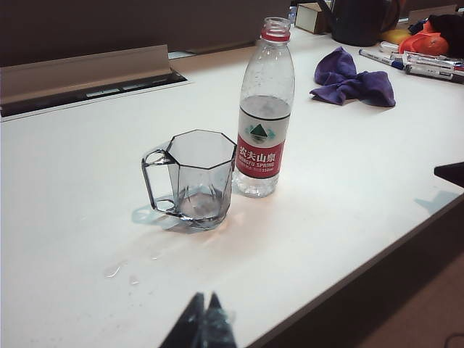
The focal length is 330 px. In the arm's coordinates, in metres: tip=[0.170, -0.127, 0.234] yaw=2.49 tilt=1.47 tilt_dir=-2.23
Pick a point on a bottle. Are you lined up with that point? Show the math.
Bottle: pixel (262, 117)
Where the gripper would land if it went straight down: below the image
Error right in the image ≈ 0.037 m
Error up in the image ≈ 0.298 m
Image right, in the arm's axes = (cos(yaw), sin(yaw)) = (cos(2.49), sin(2.49)) = (-0.795, 0.606)
Image up, in the arm's axes = (-sin(yaw), cos(yaw)) = (-0.606, -0.795)
Move = error right * image right + error up * image up = 0.037 * (-0.795, 0.606) + 0.298 * (-0.606, -0.795) = (-0.210, -0.214) m
New position = tip + move = (0.170, -0.127) + (-0.210, -0.214) = (-0.040, -0.341) m
Length of the move = sqrt((-0.210)^2 + (-0.214)^2) = 0.300 m
Lined up (within 0.02 m)? 0.300 >= 0.02, so no
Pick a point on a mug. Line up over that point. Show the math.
Mug: pixel (192, 179)
Where the gripper would land if it went straight down: below the image
Error right in the image ≈ -0.039 m
Error up in the image ≈ 0.231 m
Image right, in the arm's axes = (cos(yaw), sin(yaw)) = (cos(2.49), sin(2.49)) = (-0.795, 0.606)
Image up, in the arm's axes = (-sin(yaw), cos(yaw)) = (-0.606, -0.795)
Move = error right * image right + error up * image up = -0.039 * (-0.795, 0.606) + 0.231 * (-0.606, -0.795) = (-0.109, -0.207) m
New position = tip + move = (0.170, -0.127) + (-0.109, -0.207) = (0.061, -0.334) m
Length of the move = sqrt((-0.109)^2 + (-0.207)^2) = 0.234 m
Already lined up (within 0.02 m)? 0.234 >= 0.02, so no
